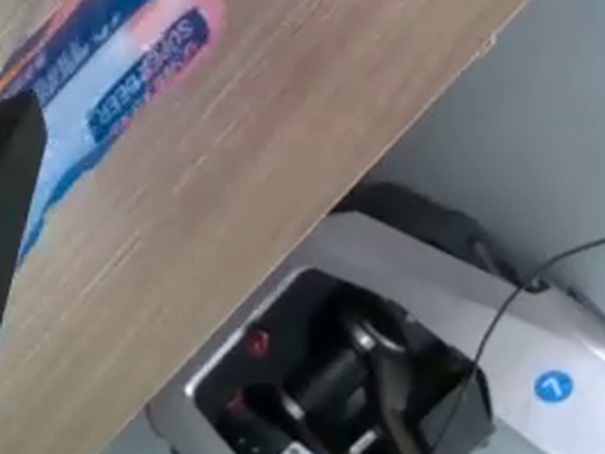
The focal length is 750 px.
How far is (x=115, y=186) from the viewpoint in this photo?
377 millimetres

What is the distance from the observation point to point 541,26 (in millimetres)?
1059

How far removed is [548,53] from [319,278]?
461 millimetres

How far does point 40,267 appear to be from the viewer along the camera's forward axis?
15.50 inches

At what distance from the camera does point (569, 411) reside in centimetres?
106.8

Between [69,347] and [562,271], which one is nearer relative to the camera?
[69,347]

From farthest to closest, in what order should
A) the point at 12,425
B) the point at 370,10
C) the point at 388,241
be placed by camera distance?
the point at 388,241
the point at 12,425
the point at 370,10

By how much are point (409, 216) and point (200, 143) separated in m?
0.78

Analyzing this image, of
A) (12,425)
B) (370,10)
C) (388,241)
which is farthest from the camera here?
(388,241)

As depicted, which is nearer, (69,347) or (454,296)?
(69,347)

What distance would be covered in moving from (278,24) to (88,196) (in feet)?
0.43

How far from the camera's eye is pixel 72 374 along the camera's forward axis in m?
0.42

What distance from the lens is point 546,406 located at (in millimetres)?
1068

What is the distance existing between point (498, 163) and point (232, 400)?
0.52m

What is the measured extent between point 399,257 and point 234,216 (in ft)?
2.08

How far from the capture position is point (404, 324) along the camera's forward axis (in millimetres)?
1057

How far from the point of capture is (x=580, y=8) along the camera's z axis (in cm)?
104.6

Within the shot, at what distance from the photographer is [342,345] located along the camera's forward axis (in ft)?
3.46

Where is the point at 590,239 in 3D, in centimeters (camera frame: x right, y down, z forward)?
(43.3, 1.6, 116.1)

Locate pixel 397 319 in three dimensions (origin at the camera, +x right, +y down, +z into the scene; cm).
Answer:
(12.8, 12.4, 105.0)

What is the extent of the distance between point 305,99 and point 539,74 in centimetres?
81.5

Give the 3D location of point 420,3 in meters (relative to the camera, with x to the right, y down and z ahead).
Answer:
(0.054, -0.104, 0.340)

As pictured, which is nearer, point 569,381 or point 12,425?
point 12,425
